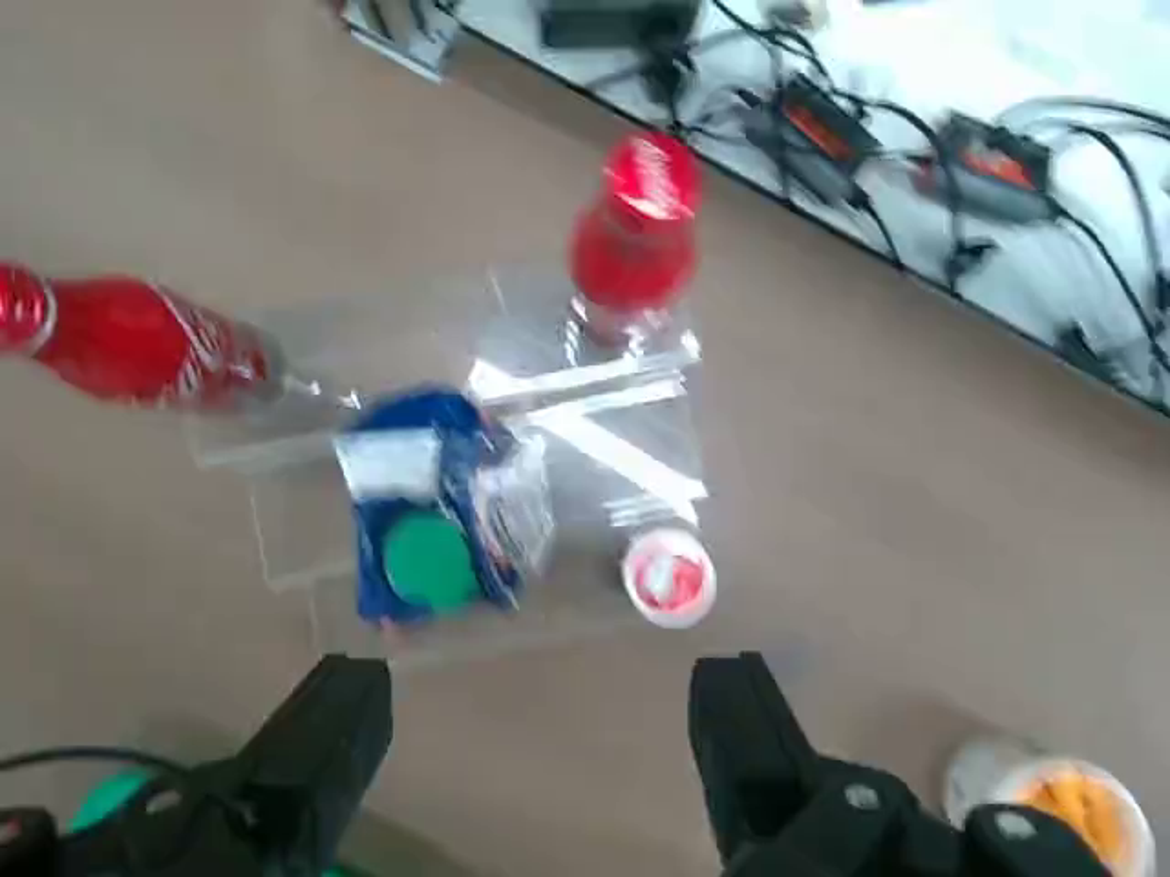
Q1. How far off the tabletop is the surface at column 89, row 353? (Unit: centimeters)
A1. 28.9 centimetres

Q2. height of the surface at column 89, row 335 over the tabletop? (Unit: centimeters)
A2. 29.2 centimetres

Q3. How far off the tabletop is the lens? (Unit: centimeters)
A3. 54.4 centimetres

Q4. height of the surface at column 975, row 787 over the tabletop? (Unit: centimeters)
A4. 3.3 centimetres

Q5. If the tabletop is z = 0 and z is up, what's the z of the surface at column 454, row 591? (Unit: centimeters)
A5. 27.6 centimetres

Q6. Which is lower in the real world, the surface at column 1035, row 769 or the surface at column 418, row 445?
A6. the surface at column 1035, row 769

